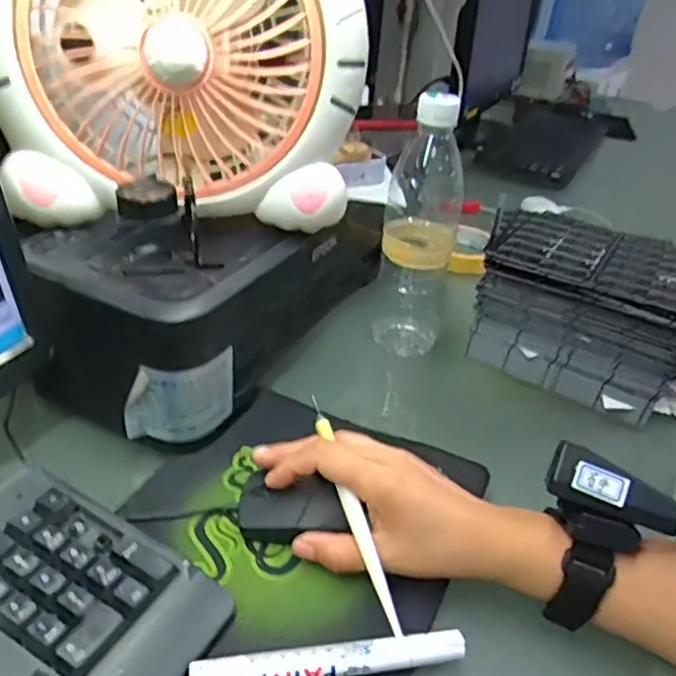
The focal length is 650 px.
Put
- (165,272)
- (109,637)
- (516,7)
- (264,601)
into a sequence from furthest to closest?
1. (516,7)
2. (165,272)
3. (264,601)
4. (109,637)

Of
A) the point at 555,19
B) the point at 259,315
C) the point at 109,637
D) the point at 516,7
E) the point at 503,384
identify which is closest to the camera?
the point at 109,637

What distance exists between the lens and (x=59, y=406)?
19.18 inches

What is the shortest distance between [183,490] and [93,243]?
218 millimetres

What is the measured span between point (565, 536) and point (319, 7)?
1.194 feet

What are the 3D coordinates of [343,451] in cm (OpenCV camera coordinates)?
(0.3, 6.7, 38.5)

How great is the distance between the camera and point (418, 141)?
0.523m

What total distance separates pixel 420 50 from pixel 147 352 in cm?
149.1

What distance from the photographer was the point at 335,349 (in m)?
0.643

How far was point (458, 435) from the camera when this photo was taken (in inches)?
24.47

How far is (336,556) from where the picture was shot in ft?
1.262

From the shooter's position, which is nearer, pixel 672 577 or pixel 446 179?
pixel 672 577

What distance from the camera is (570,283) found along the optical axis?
518 millimetres

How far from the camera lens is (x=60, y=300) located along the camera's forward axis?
17.10 inches

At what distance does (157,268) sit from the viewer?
44.6 centimetres

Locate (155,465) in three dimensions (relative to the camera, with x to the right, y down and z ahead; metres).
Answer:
(-0.136, 0.094, 0.484)

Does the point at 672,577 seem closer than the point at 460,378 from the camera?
Yes

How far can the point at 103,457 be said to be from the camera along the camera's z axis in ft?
1.557

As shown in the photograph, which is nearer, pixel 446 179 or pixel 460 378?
pixel 446 179

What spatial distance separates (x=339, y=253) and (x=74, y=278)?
0.242 metres

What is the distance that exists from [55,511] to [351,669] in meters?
0.188

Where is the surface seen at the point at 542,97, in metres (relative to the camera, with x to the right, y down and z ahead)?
(0.523, -0.614, 1.661)

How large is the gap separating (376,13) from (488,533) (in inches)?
67.41
